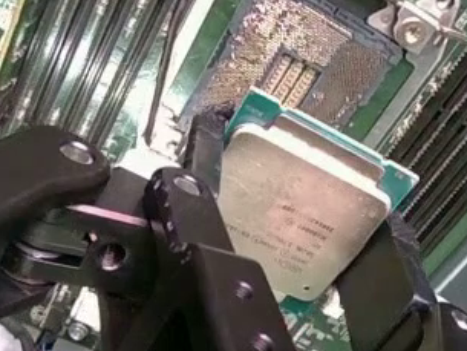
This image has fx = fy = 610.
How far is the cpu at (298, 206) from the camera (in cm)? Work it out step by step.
True size: about 4.2 cm
Endpoints: (222, 163), (365, 244)
Size in the image = sqrt((365 - 222)^2 + (244 - 163)^2) = 164 px
Distance from the camera = focal length * true size / size in the image = 610 * 4.2 / 164 = 15.6 cm
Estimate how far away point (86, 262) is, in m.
0.107
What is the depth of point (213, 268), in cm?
9.0
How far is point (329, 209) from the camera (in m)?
0.147
